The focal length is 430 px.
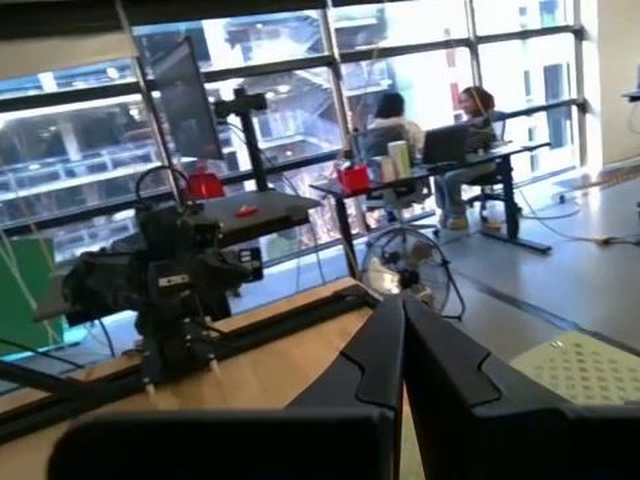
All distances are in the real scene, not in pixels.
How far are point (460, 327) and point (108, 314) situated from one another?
197.6cm

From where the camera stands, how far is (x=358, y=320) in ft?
2.728

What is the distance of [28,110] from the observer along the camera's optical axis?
3.417 m

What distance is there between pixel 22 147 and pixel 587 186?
16.764 ft

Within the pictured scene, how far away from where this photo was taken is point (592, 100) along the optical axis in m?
4.346

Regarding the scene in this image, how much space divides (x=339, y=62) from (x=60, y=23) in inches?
83.47

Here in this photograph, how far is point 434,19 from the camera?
400.3 centimetres

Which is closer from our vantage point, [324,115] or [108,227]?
[108,227]

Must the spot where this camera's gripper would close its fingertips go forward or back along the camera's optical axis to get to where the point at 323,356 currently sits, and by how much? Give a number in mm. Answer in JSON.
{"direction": "forward", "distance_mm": 627}

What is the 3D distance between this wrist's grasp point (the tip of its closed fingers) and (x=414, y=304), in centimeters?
0.9

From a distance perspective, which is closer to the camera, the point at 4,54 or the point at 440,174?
the point at 440,174

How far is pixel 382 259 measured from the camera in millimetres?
2413

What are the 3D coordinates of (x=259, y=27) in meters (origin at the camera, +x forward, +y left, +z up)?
(3.661, 0.493, 1.768)

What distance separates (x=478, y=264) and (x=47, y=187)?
333.1 cm

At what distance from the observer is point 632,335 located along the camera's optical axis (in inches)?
77.10

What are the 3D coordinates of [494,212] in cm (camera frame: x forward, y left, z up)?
(399.6, -167.1, 26.1)

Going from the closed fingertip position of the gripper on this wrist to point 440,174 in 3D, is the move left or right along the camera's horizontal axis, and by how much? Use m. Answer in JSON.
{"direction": "right", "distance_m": 0.776}

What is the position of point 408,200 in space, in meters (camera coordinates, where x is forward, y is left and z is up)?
(3.222, -0.676, 0.296)

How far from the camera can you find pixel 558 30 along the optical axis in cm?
430.4

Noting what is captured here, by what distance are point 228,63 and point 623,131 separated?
411.2 cm

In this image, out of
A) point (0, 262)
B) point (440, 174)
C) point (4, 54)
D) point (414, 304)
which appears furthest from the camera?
point (4, 54)

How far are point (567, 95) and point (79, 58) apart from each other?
4.638 m

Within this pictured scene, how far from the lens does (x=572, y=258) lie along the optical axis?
2912 millimetres

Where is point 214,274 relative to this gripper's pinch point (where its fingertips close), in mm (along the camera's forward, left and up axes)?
(513, 167, -29)

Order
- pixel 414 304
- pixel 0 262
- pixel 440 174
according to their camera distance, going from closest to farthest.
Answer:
pixel 414 304 → pixel 440 174 → pixel 0 262

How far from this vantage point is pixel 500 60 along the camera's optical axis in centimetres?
423.8

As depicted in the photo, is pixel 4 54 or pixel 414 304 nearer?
pixel 414 304
